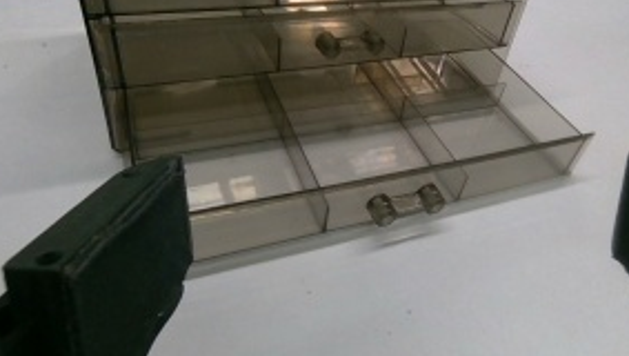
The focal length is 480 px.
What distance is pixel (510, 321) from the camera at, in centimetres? 19.1 centimetres.
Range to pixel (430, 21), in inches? 10.0 inches.
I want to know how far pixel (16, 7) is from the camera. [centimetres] 34.4 centimetres.
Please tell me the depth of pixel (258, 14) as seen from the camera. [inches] 8.6 inches.
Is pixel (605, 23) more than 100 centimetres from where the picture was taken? No.
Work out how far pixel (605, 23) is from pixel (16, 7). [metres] 0.500 metres.
